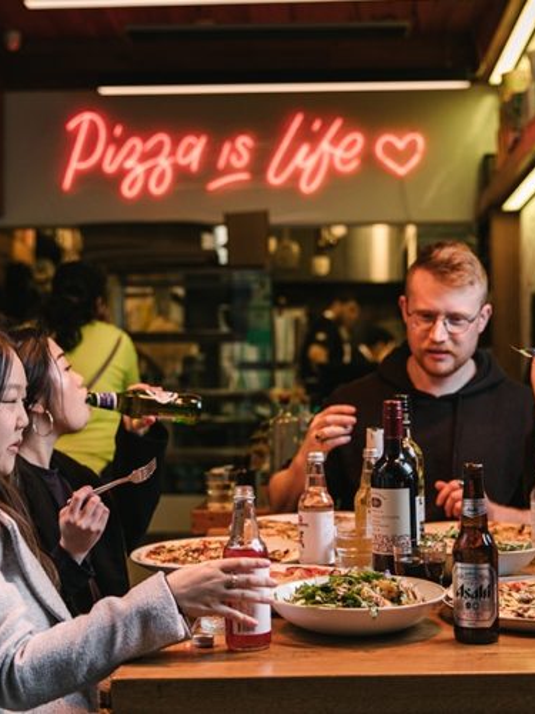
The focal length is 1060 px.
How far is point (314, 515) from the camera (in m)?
2.178
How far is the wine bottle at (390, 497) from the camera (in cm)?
199.4
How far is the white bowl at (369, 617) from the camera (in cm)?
166.6
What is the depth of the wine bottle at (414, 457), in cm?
223.0
